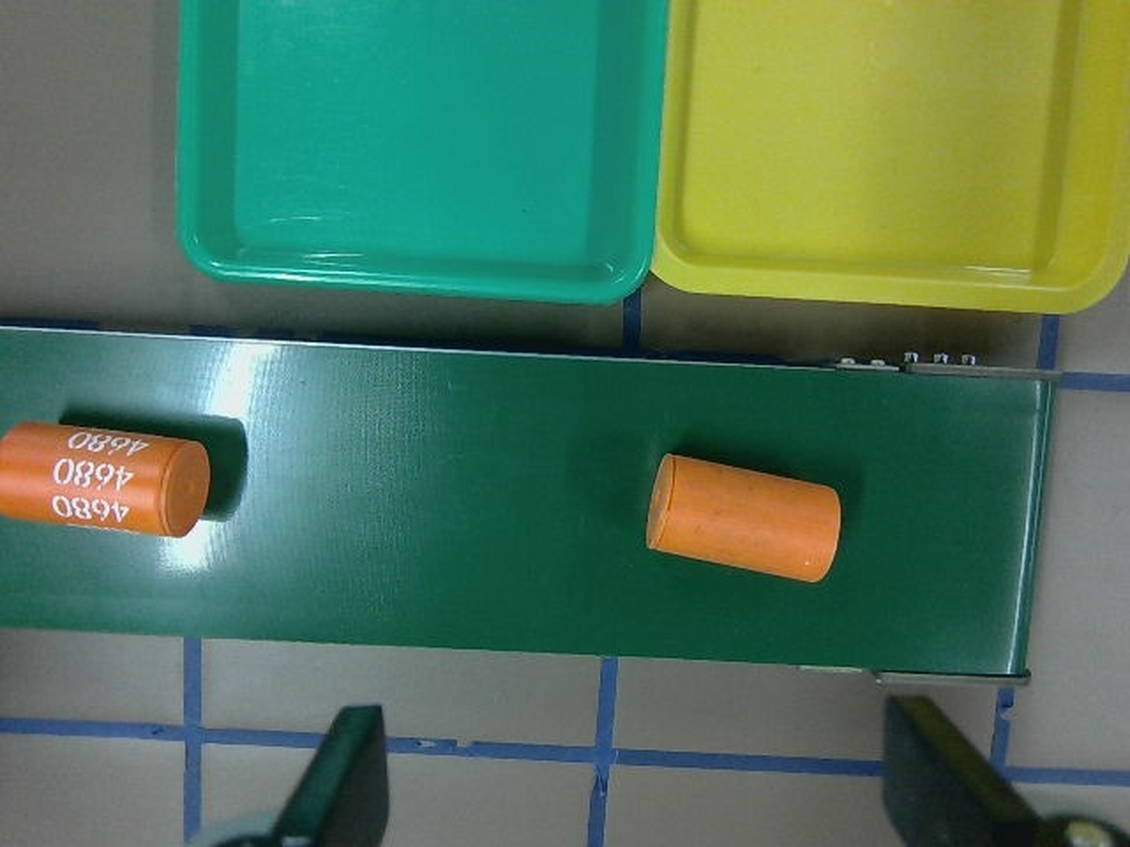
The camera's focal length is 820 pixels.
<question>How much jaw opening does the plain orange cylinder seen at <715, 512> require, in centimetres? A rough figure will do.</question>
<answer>5 centimetres</answer>
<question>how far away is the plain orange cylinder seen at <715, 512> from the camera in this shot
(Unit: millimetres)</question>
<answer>383 millimetres</answer>
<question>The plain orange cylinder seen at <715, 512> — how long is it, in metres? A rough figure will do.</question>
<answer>0.09 metres</answer>
